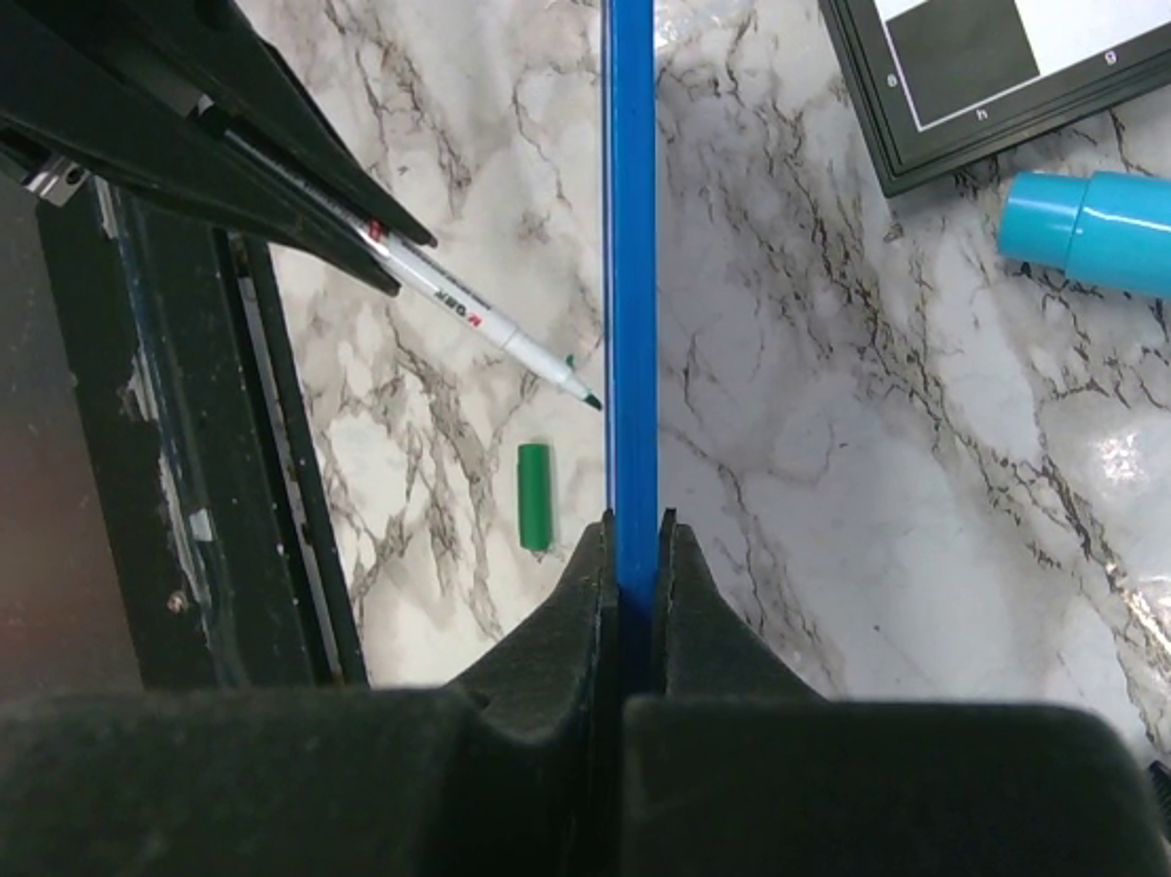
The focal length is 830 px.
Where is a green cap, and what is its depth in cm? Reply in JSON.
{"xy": [533, 457], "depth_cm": 32.9}
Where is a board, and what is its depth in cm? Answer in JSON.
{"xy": [983, 34], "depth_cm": 24.1}
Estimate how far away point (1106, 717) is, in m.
0.259
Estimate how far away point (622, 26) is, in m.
0.107
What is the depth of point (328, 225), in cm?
22.4
